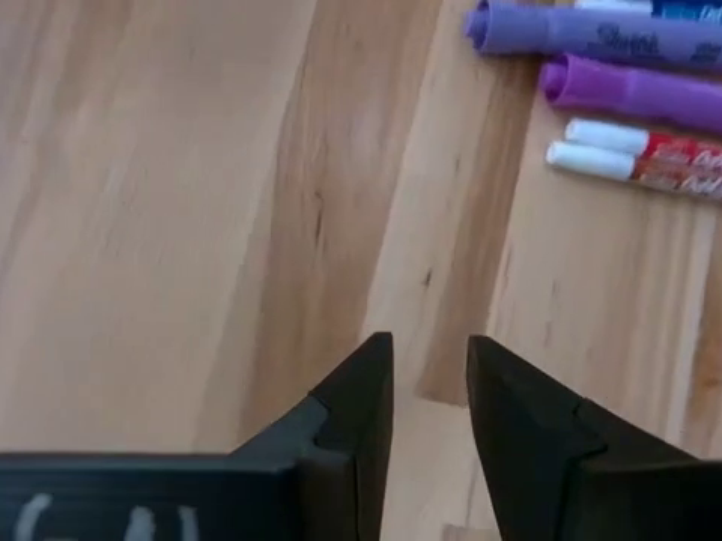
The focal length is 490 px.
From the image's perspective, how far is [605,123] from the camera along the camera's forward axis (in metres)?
0.186

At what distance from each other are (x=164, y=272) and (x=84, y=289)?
0.024 m

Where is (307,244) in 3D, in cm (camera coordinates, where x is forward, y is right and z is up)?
(16.7, -1.8, 0.9)

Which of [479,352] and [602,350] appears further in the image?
[602,350]

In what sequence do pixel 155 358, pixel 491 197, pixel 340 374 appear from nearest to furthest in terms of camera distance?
pixel 340 374 < pixel 155 358 < pixel 491 197

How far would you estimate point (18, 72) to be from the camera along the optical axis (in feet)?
0.524

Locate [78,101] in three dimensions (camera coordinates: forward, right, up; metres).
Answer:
(0.161, -0.090, 0.054)

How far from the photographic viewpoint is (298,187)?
16.8cm

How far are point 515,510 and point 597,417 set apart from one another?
0.022 meters

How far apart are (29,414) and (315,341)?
87mm

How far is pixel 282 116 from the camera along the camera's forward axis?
0.557 ft

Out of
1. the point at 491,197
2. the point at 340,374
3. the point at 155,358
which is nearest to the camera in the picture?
the point at 340,374

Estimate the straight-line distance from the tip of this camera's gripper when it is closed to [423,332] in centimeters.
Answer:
6.1

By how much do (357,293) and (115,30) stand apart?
11.7 centimetres

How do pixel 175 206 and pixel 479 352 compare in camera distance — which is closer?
pixel 479 352

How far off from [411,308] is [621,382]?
8.6 centimetres

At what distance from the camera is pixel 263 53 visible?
171mm

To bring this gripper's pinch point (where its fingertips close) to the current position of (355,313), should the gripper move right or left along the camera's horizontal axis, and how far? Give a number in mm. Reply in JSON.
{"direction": "left", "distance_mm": 19}

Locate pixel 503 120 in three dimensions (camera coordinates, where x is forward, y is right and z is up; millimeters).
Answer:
(181, 54, 56)

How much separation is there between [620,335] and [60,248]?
19.5 centimetres

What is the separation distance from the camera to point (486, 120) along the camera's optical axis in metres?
0.180

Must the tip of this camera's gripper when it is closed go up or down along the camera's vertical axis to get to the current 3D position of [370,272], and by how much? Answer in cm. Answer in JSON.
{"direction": "up", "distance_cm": 1.9}

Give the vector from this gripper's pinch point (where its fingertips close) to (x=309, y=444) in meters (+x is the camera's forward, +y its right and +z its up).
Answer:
(-0.048, -0.024, -0.001)

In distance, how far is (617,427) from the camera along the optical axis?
0.209 ft

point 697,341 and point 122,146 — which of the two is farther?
point 697,341

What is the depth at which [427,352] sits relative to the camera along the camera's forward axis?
16.8 centimetres

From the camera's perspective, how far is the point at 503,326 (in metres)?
0.173
